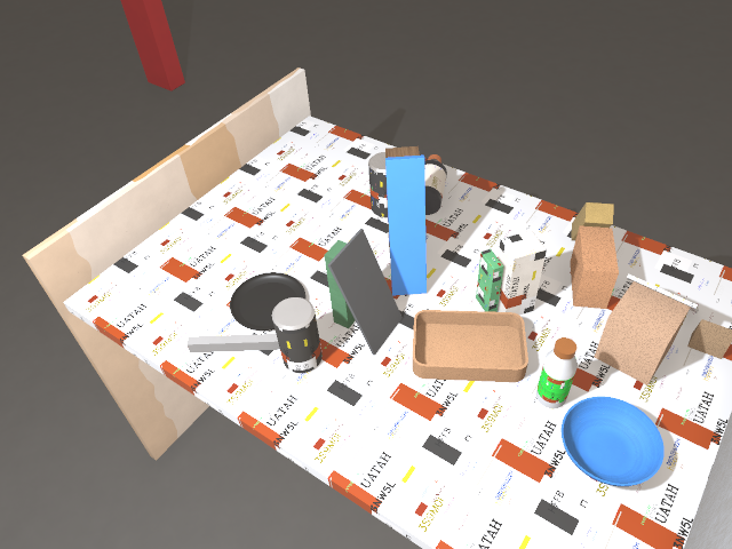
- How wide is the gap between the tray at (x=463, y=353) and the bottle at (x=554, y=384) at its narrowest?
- 2.7 centimeters
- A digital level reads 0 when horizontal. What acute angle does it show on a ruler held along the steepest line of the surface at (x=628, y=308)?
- 0°
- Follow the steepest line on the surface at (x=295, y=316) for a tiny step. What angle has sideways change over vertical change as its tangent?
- 90°
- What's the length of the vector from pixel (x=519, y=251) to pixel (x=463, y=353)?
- 19.4 centimeters
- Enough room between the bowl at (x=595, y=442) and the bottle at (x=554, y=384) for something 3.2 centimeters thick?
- no
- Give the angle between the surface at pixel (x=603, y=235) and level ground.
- 0°
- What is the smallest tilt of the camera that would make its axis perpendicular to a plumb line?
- 46°
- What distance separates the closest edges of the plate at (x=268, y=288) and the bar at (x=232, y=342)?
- 1.7 centimeters
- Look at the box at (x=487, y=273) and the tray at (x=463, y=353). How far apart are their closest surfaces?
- 2.0 centimeters
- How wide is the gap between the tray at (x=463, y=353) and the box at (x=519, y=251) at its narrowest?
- 1.2 centimeters
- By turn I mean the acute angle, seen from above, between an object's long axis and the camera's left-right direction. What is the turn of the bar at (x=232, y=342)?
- 0°
